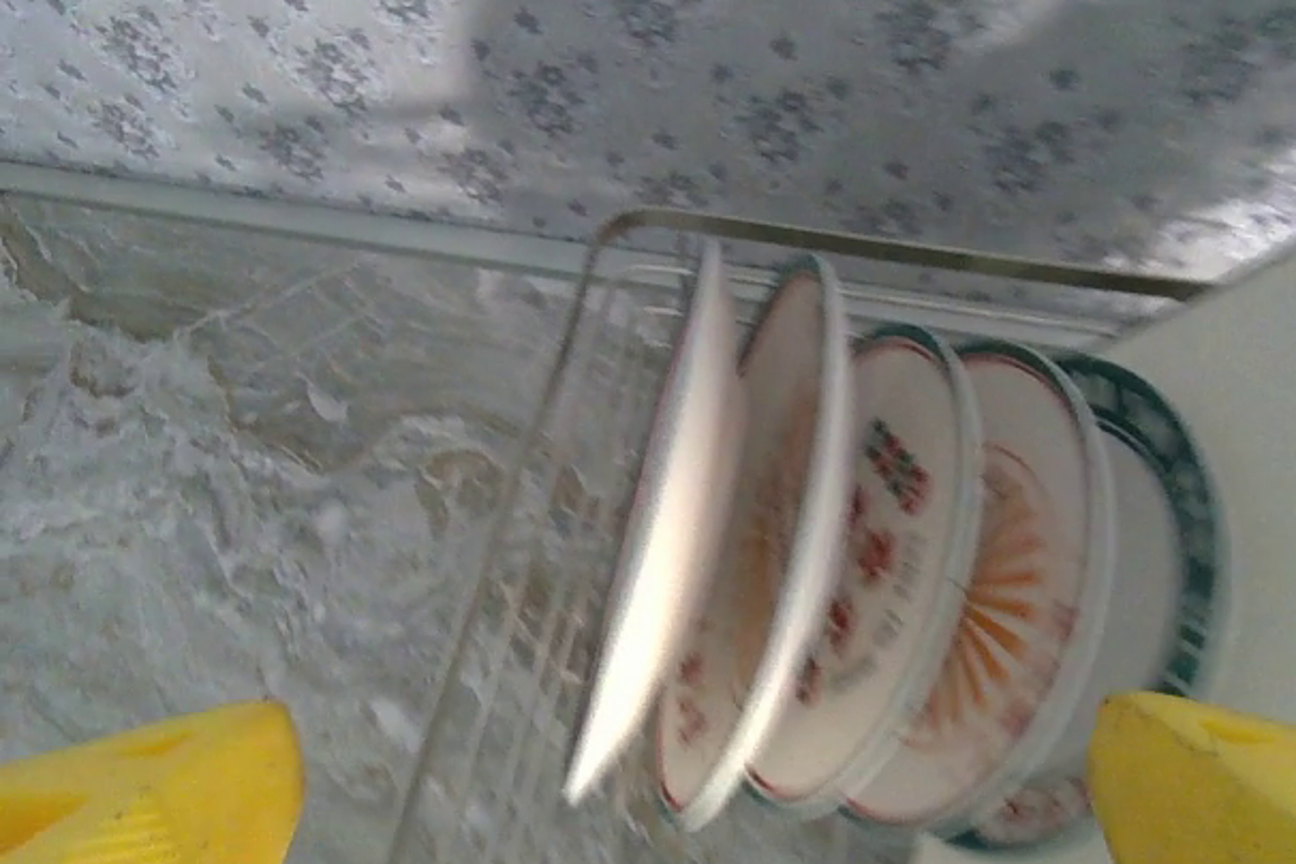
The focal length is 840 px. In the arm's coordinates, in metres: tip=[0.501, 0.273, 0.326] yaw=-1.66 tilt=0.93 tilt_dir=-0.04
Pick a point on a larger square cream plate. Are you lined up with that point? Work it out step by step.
Larger square cream plate: at (1284, 445)
Where the gripper would land if lowered straight down: (746, 827)
Gap right in the picture: about 0.167 m
Gap up in the picture: about 0.093 m
Picture right, in the arm's axes = (cos(yaw), sin(yaw)) = (cos(-1.66), sin(-1.66)) = (-0.089, -0.996)
Picture up, in the arm's axes = (-sin(yaw), cos(yaw)) = (0.996, -0.089)
Move = gap right * picture right + gap up * picture up = 0.167 * (-0.089, -0.996) + 0.093 * (0.996, -0.089) = (0.078, -0.175) m
Target = tip + move = (0.501, 0.273) + (0.078, -0.175) = (0.579, 0.098) m
Distance to move = sqrt(0.078^2 + (-0.175)^2) = 0.192 m
Lined up (within 0.02 m)? 0.192 >= 0.02, so no
